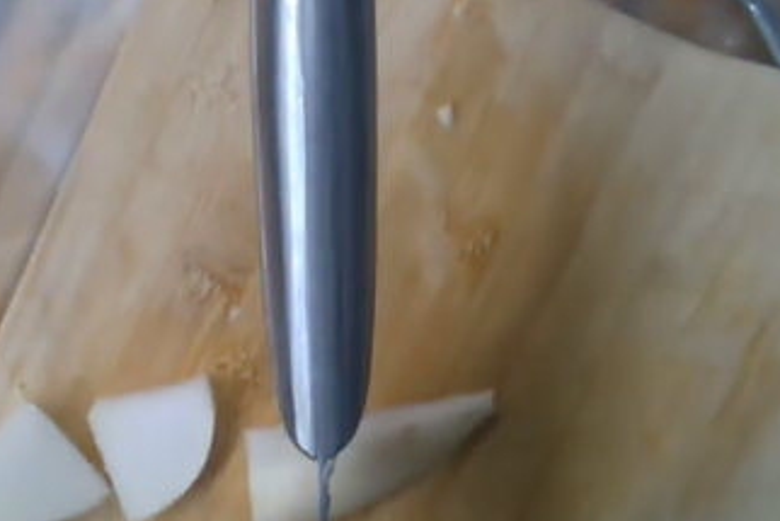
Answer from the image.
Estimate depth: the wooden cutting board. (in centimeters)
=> 31.1 centimeters.
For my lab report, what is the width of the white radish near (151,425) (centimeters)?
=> 3.1 centimeters.
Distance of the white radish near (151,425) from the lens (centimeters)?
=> 30.7 centimeters.
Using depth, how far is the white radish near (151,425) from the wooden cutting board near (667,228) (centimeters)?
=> 15.6 centimeters.
